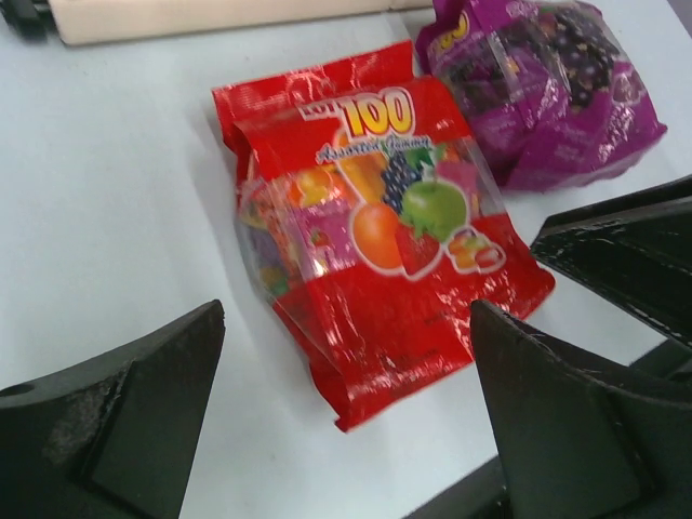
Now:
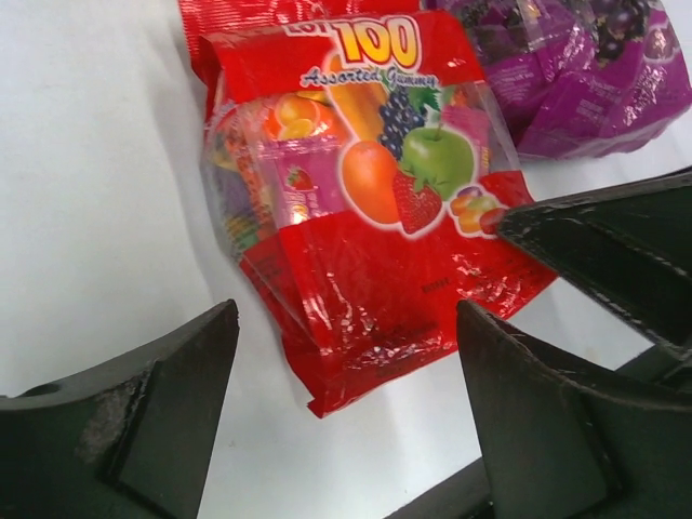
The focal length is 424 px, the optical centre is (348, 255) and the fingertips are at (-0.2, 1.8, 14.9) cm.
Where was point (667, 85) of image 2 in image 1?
[636, 124]
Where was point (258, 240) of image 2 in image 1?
[288, 289]
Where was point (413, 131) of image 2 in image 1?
[411, 187]
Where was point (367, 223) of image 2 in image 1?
[374, 271]
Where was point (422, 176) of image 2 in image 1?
[421, 225]
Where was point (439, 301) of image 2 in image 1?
[439, 331]
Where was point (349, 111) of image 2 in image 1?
[356, 179]
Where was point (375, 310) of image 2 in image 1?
[385, 343]
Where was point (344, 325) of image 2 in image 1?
[360, 357]
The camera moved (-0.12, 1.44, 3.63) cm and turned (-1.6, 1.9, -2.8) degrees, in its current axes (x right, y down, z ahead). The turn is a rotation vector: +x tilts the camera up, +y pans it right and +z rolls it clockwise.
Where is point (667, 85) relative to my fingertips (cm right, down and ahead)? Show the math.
Same point in image 1: (636, 124)
Lens distortion: small
Without the rotation = (636, 124) rotated by (1.6, -1.9, 2.8) degrees = (624, 128)
Parallax in x = 624 - 667 = -43 px
Pixels from centre = 624 - 348 = 276 px
Depth = (focal length * move right - pixels from centre * move ahead) / parallax = (424 * (-0.12) - 276 * 3.63) / (-43) = (-50.88 - 1001.88) / (-43) = -1052.76 / (-43) = 24.5 cm
Right of the camera ≈ 18.7 cm
Down from the camera ≈ -9.8 cm
Offset = (right, down, depth) - fingertips = (18.7, -9.8, 24.5) - (-0.2, 1.8, 14.9) = (18.9, -11.6, 9.6) cm
Between the fingers? no
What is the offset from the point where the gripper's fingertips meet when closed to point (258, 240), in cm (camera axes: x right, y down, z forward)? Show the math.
Same point in image 1: (288, 289)
Lens distortion: small
Without the rotation = (288, 289) rotated by (1.6, -1.9, 2.8) degrees = (272, 274)
Parallax in y = 274 - 240 = 34 px
Pixels from centre = 274 - 255 = 19 px
Depth = (focal length * move down - pixels from centre * move ahead) / parallax = (424 * 1.44 - 19 * 3.63) / 34 = (610.56 - 68.97) / 34 = 541.59 / 34 = 15.9 cm
Right of the camera = (x - centre x) * depth / focal length = (258 - 348) * 15.9 / 424 = -3.4 cm
Down from the camera = (y - centre y) * depth / focal length = (240 - 255) * 15.9 / 424 = -0.6 cm
Offset = (right, down, depth) - fingertips = (-3.4, -0.6, 15.9) - (-0.2, 1.8, 14.9) = (-3.2, -2.4, 1.0) cm
Between the fingers? no
